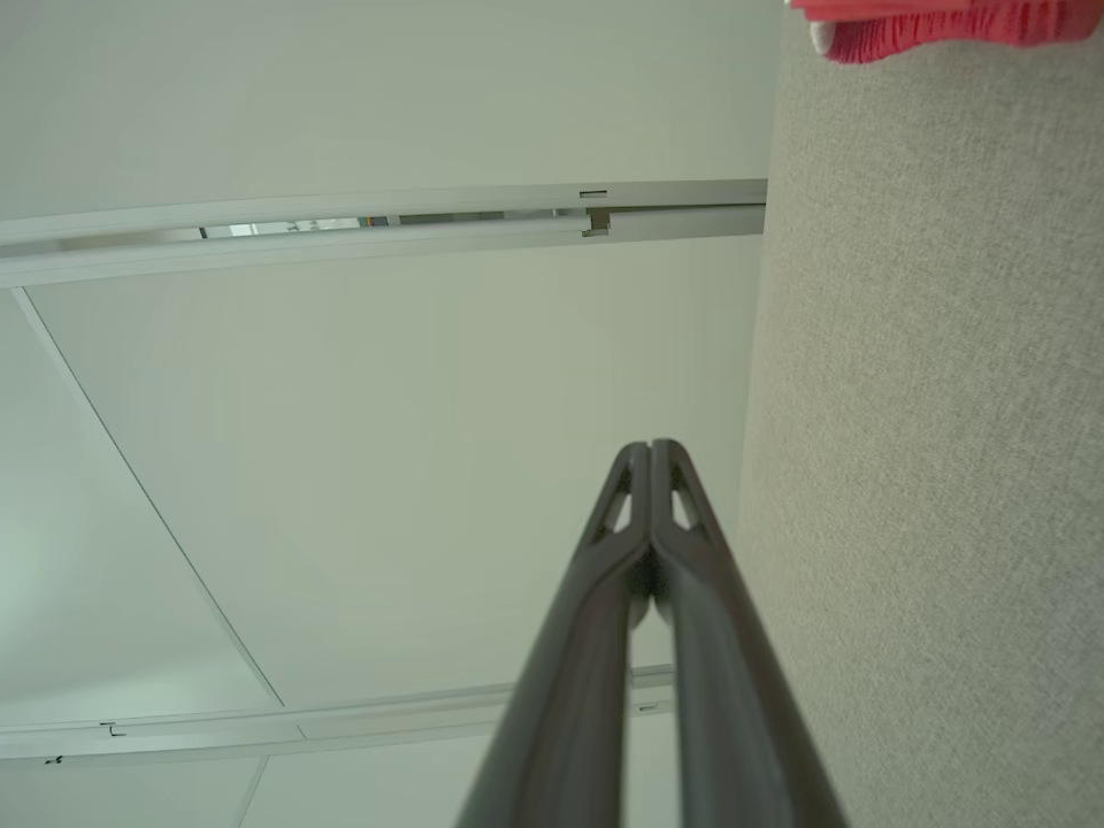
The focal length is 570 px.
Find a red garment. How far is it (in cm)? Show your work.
Location: (875, 32)
Opposite edges: (835, 31), (1093, 31)
Size in pixels = 1093 - 835 = 258 px
True size ≈ 7.1 cm
Depth = focal length × true size / size in pixels = 570 × 7.1 / 258 = 15.7 cm
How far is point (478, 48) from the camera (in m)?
0.636
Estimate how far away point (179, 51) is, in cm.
60.8
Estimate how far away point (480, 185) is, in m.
0.716
